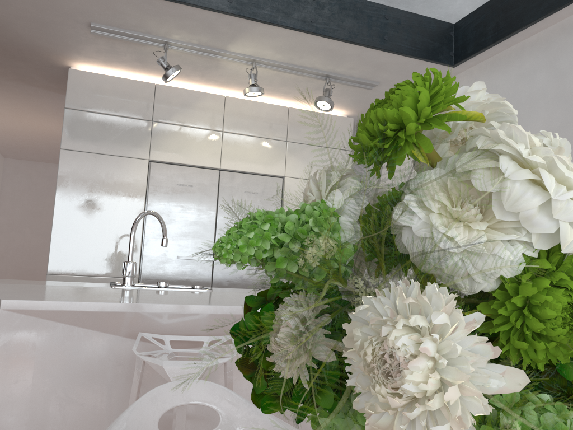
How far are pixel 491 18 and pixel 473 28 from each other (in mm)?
162

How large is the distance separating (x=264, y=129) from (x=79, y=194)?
5.14 feet

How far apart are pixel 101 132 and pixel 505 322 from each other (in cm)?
384

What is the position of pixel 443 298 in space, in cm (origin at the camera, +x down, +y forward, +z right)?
(4, 24, 8)

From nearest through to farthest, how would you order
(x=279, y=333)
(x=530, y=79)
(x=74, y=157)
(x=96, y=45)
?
(x=279, y=333)
(x=530, y=79)
(x=96, y=45)
(x=74, y=157)

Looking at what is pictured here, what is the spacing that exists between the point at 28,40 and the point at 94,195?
1.15 metres

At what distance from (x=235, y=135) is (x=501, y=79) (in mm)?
2041

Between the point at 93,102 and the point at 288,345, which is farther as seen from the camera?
the point at 93,102

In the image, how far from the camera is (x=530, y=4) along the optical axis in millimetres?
2837

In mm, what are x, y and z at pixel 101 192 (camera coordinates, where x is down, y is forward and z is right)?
(-170, 3716, -1389)

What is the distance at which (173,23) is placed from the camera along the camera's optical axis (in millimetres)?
3073

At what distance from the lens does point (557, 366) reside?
333 millimetres

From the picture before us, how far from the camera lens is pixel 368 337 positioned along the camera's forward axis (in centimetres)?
25

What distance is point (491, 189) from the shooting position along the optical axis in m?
0.27

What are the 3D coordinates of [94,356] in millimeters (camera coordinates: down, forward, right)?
(541, 1900, -734)

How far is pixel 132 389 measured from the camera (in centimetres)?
174

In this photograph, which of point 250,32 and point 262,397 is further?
point 250,32

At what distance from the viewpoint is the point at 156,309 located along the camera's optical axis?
76.4 inches

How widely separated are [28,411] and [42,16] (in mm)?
2399

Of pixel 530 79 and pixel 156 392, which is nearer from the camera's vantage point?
pixel 156 392

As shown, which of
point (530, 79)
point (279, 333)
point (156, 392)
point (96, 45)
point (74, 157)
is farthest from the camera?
point (74, 157)

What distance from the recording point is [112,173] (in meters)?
3.75

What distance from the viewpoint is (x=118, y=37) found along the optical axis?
3.23m
